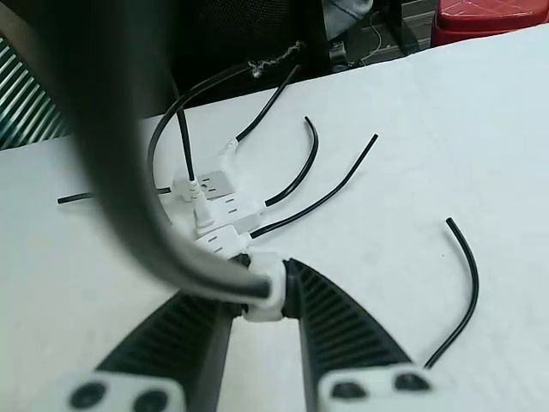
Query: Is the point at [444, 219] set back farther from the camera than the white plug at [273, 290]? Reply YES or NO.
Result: YES
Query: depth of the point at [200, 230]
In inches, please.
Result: roughly 11.5in
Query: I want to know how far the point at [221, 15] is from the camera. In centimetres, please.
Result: roughly 49.3cm
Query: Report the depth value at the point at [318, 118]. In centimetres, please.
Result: roughly 36.9cm
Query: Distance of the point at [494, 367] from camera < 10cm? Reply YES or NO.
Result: NO
